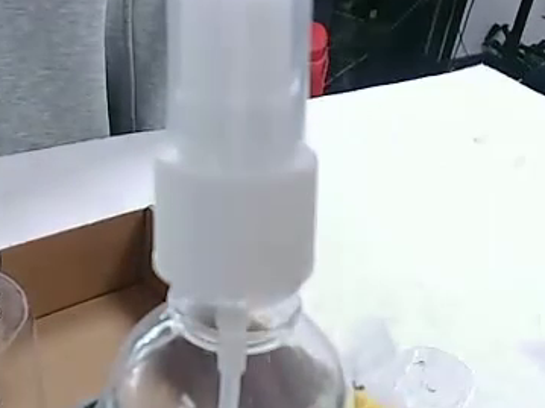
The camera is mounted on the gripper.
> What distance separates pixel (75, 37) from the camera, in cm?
Around 54.5cm.
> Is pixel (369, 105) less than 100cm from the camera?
Yes.
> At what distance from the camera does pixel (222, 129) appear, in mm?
Around 90mm.
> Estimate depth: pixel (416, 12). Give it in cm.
Around 235.8cm.
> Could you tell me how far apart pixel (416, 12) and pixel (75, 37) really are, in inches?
Around 77.7in.
